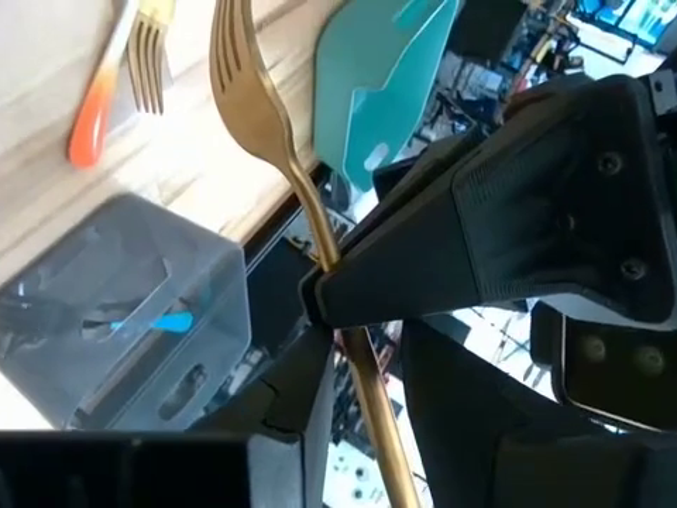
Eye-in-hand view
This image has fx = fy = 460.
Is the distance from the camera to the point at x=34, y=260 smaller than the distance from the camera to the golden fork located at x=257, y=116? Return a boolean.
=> false
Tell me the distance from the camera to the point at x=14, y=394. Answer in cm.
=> 29.4
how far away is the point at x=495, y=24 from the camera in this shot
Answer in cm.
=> 408.1
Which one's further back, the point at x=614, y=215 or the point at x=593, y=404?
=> point at x=593, y=404
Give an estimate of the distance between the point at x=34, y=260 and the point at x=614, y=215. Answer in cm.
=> 27.4
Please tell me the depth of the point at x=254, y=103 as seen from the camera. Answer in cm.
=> 10.6
